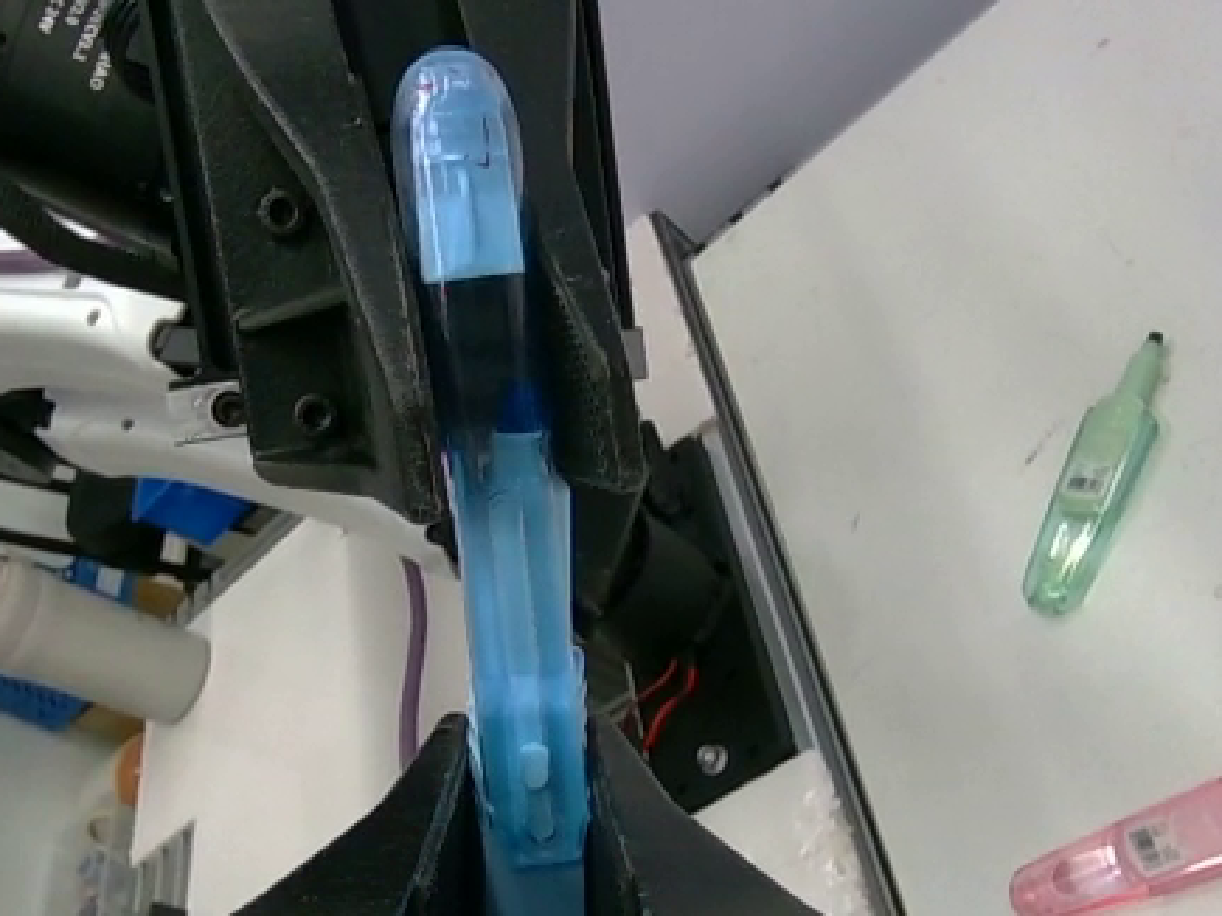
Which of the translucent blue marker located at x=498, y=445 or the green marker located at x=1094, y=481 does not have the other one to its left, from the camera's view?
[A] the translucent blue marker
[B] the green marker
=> A
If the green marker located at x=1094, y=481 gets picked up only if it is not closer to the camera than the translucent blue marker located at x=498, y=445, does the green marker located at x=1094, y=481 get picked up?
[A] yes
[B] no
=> A
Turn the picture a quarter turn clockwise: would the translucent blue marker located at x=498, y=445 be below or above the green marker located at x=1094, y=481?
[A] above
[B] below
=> A
